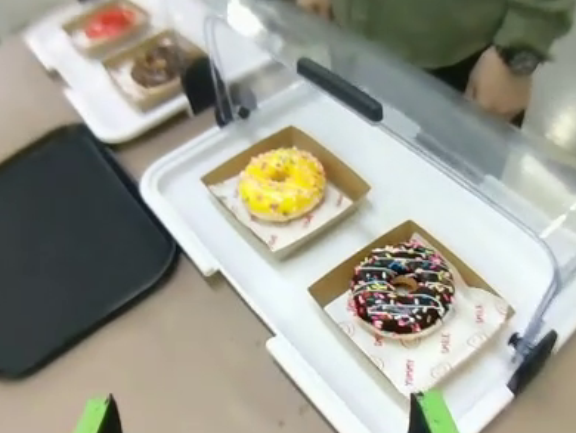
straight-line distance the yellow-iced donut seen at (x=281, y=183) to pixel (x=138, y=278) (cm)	18.3
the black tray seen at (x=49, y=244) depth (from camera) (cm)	60.6
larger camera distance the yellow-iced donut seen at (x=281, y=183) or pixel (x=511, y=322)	yellow-iced donut seen at (x=281, y=183)
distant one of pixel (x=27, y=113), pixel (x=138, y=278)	pixel (x=27, y=113)
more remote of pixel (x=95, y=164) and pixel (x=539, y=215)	pixel (x=95, y=164)
